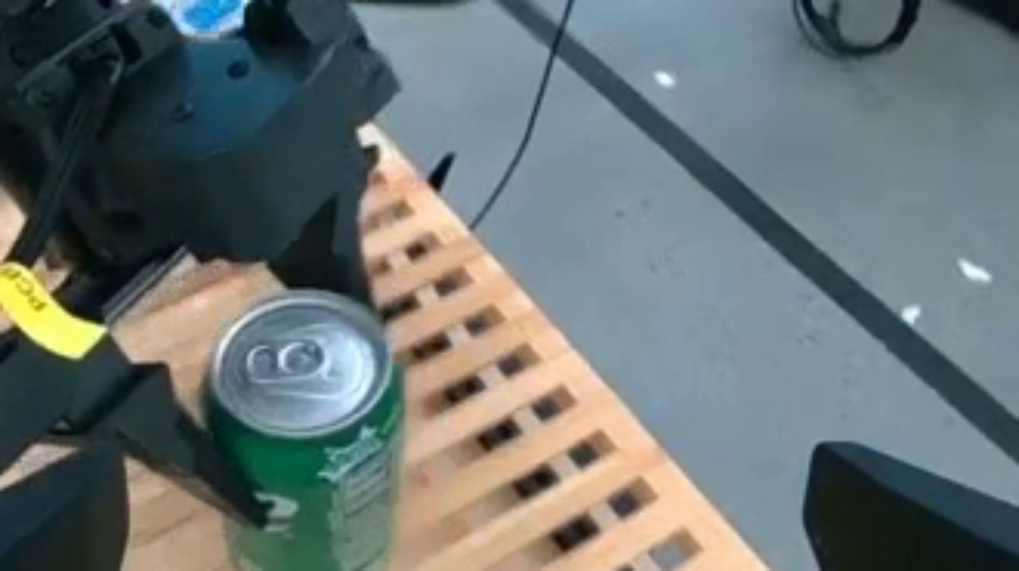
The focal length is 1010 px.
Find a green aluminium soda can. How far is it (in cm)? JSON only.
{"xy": [307, 390], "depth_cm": 30.0}
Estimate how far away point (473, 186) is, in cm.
195.0
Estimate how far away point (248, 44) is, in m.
0.26
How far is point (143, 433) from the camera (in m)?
0.27
